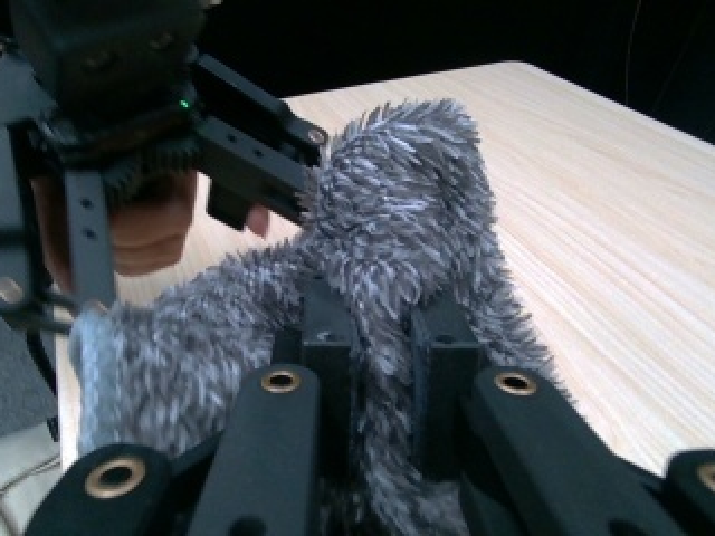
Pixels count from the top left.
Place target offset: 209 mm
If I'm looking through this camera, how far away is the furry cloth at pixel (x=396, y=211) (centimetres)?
9.1 cm
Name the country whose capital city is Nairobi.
Nairobi is the capital of Kenya.
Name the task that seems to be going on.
Handling a fluffy grey fabric item
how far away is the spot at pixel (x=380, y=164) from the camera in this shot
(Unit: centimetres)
9.1 cm
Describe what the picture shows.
A black gripper pinches a fluffy grey item at a light wood-grain table, with another black mechanical device and part of a hand on the left.
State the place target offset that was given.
The place target offset is 209 mm.
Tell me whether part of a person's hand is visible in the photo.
Yes, part of a person's hand is visible on the left.
